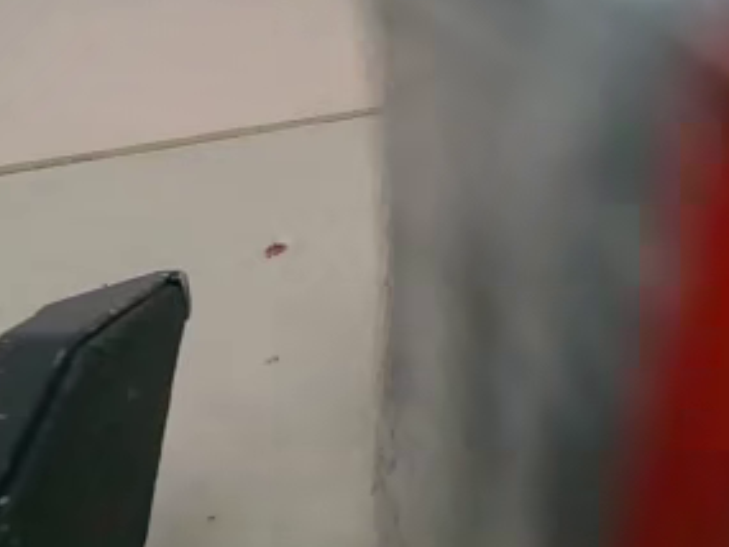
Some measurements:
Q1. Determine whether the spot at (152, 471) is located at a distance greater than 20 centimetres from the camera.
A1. no

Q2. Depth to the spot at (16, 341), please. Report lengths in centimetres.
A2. 8 centimetres

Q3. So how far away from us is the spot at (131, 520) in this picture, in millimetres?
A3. 86 millimetres

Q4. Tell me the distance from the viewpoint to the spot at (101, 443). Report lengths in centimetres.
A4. 8 centimetres

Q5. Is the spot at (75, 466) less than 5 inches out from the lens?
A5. yes

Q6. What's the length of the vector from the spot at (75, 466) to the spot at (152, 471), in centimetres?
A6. 2 centimetres

